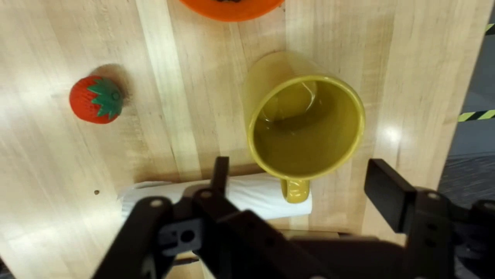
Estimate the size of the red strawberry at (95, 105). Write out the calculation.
True span ≈ 4.3 cm
Endpoints: (92, 122), (101, 76)
Span in the image = √((101 - 92)² + (122 - 76)²) = 47 px
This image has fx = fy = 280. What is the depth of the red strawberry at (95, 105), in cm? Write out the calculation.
Distance = focal length · true span / span in the image = 280 · 4.3 / 47 = 25.6 cm
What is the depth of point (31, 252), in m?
0.39
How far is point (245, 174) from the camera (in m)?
0.36
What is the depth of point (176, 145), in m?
0.33
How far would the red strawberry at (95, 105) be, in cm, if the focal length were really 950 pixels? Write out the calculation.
Distance = focal length · true span / span in the image = 950 · 4.3 / 47 = 86.9 cm
